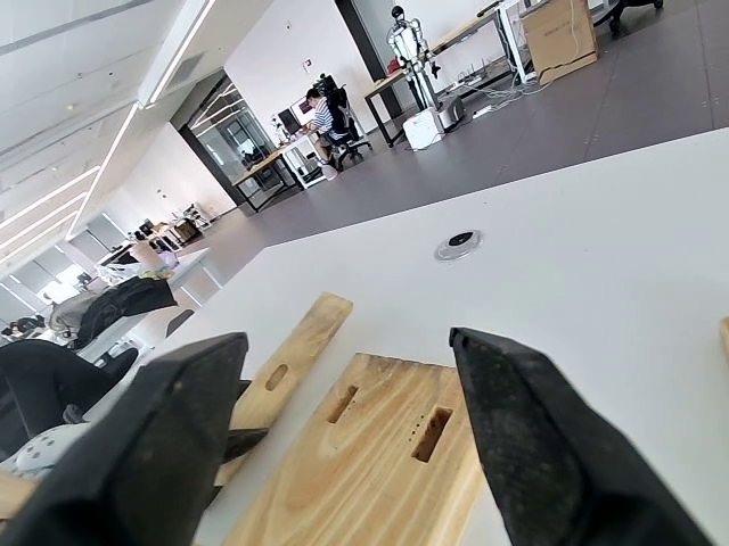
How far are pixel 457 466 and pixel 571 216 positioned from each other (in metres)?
0.260

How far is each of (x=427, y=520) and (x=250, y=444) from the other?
20.6 centimetres

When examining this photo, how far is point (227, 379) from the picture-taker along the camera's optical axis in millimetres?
87

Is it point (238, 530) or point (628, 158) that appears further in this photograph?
point (628, 158)

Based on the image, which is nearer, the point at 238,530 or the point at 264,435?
the point at 238,530

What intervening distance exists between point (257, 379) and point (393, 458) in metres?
0.191

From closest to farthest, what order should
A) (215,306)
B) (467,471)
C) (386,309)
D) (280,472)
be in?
(467,471) → (280,472) → (386,309) → (215,306)

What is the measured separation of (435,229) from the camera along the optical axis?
1.480 ft

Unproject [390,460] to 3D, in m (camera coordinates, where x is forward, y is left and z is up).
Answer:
(0.202, -0.018, -0.092)

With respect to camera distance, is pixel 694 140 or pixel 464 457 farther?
pixel 694 140

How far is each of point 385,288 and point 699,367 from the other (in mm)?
283

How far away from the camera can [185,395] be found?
0.220ft

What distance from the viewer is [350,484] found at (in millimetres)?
206

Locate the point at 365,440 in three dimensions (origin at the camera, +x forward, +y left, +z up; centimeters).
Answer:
(22.4, -0.4, -9.0)

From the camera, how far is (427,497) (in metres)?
0.174

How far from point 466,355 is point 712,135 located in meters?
0.360

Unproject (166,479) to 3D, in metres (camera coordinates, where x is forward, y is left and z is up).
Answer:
(0.060, 0.033, -0.031)

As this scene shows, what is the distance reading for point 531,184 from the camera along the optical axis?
1.290 ft

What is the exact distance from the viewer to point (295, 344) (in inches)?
14.89

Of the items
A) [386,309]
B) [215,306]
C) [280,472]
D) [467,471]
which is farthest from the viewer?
[215,306]

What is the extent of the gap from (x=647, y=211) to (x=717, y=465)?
20.1cm

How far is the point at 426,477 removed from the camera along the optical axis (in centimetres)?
18.2

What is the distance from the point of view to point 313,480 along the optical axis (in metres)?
0.224
